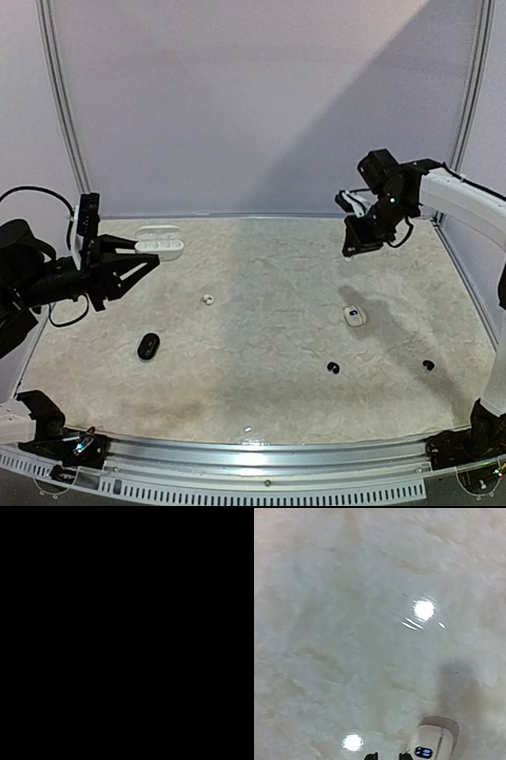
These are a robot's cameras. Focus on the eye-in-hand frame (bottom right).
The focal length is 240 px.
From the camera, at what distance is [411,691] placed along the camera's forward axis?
0.252 m

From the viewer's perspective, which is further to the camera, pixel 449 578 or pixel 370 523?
pixel 370 523

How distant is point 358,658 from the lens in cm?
26.8

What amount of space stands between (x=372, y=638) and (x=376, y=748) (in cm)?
12.8

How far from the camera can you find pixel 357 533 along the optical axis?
27.4 cm

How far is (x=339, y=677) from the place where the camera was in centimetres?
27.3

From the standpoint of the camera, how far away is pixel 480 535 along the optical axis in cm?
24.0

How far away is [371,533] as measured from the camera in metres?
0.270

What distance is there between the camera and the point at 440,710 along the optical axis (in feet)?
0.801

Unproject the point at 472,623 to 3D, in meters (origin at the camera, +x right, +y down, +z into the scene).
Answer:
(0.097, -0.011, 0.240)

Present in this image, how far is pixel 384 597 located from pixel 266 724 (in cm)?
23.8

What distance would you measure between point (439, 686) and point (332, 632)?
0.440 feet

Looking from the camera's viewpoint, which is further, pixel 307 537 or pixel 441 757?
pixel 307 537

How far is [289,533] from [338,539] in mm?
81

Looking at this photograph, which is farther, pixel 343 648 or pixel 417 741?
pixel 343 648

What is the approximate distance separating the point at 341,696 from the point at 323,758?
9.2 cm

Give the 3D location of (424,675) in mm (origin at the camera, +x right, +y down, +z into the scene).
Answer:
(47, 43, 250)

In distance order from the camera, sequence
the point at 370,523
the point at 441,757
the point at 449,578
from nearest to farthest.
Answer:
the point at 441,757 < the point at 449,578 < the point at 370,523

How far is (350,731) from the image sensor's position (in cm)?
26.7

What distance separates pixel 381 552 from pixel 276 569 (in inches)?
5.80

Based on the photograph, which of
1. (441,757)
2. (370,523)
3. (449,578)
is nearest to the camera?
(441,757)

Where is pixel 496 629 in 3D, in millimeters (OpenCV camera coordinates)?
(122, -6, 233)

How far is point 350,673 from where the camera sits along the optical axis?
0.270 m
